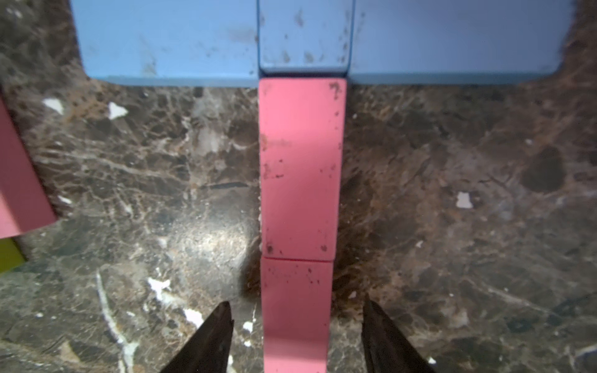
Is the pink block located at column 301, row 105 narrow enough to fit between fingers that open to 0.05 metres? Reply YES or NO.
YES
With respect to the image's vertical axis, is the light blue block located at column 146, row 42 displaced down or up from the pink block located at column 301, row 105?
up
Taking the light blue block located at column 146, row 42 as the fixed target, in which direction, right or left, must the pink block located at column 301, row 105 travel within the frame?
left
